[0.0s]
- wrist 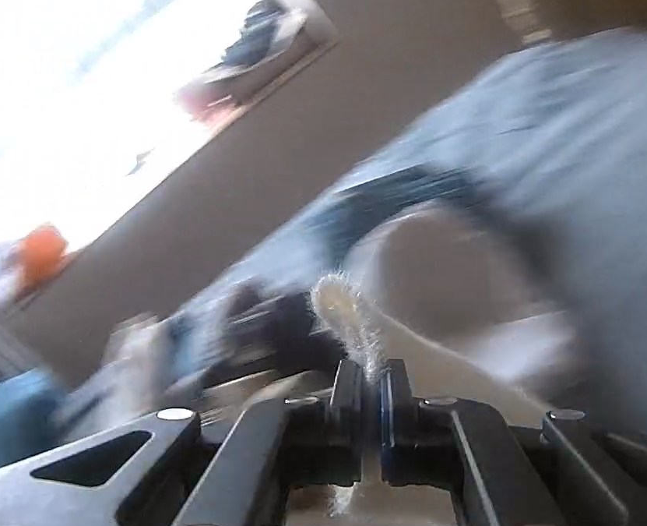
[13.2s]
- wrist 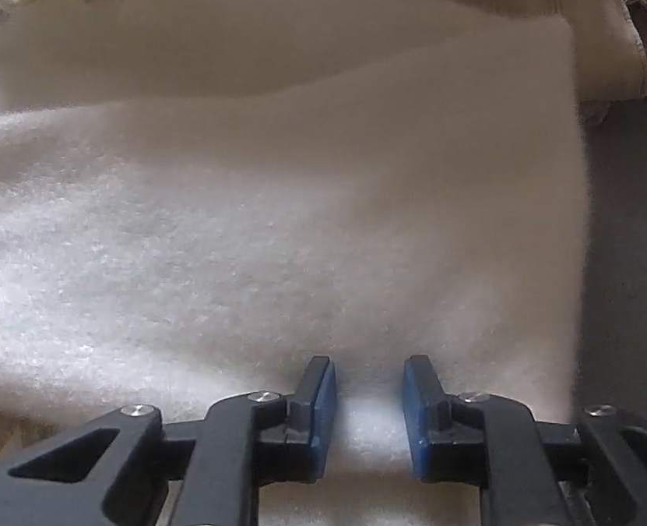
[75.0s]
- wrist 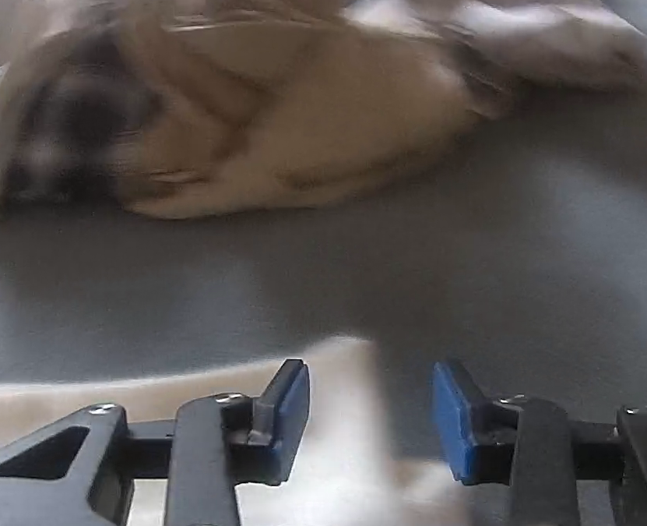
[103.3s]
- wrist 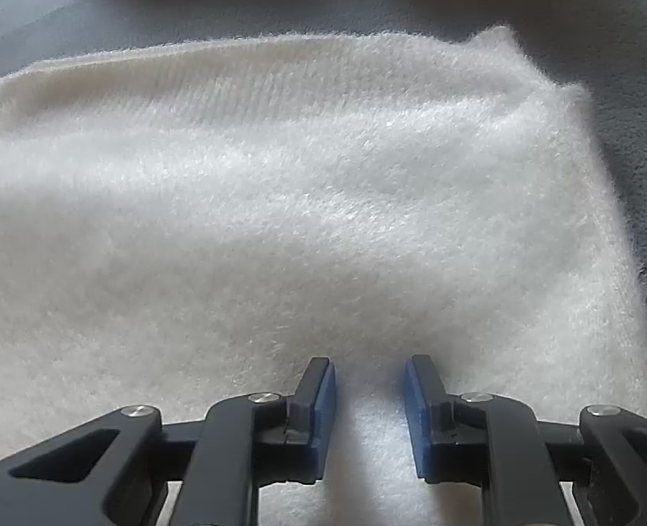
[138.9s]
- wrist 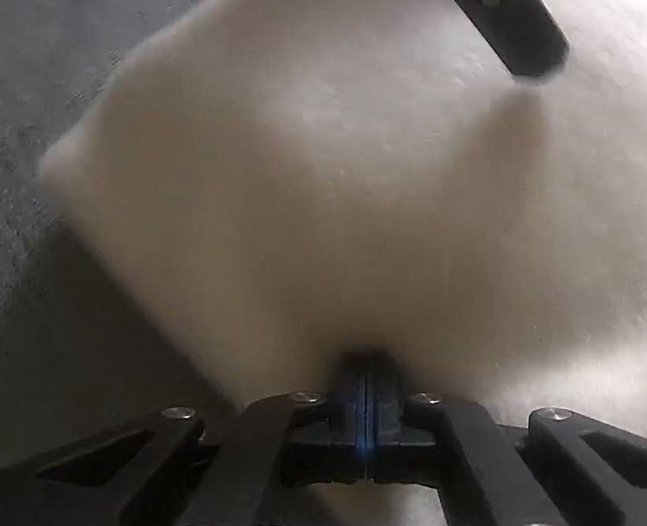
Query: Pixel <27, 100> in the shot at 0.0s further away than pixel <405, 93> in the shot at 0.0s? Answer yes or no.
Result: Yes
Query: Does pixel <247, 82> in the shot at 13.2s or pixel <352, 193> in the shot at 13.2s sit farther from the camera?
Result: pixel <247, 82> in the shot at 13.2s
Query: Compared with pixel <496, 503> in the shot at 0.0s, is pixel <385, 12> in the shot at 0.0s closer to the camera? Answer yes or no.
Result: No
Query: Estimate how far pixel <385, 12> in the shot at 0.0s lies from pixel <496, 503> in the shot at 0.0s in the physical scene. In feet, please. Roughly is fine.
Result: 6
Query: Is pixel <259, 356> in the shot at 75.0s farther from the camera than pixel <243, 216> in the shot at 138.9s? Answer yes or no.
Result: Yes
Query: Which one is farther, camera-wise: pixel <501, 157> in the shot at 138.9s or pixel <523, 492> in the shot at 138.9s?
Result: pixel <501, 157> in the shot at 138.9s
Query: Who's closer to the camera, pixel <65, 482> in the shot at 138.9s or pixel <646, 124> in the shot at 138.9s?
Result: pixel <65, 482> in the shot at 138.9s
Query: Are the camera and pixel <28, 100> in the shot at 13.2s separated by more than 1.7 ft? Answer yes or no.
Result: No
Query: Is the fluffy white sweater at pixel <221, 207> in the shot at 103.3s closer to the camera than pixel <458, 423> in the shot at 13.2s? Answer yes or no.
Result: No
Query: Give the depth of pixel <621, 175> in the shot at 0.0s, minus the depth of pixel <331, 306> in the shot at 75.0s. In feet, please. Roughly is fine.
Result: 1
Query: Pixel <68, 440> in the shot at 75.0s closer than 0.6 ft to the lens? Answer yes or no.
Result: Yes
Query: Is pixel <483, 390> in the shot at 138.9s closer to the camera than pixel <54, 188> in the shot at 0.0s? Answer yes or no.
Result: Yes
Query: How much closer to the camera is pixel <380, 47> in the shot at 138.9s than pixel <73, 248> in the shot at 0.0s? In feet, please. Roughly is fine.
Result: 6
